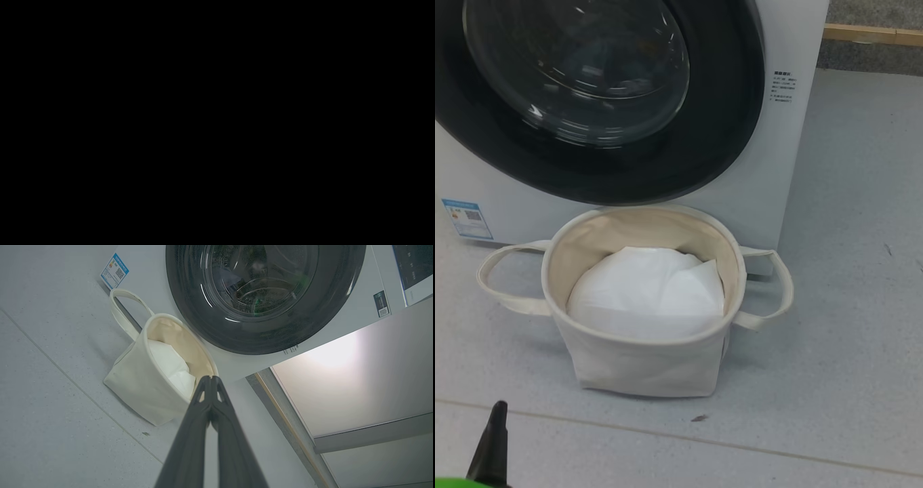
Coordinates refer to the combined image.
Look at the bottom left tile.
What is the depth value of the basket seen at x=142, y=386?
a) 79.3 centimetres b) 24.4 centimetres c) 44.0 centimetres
c
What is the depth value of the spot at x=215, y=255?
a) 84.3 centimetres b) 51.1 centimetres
b
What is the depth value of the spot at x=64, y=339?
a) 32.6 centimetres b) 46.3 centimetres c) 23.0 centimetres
b
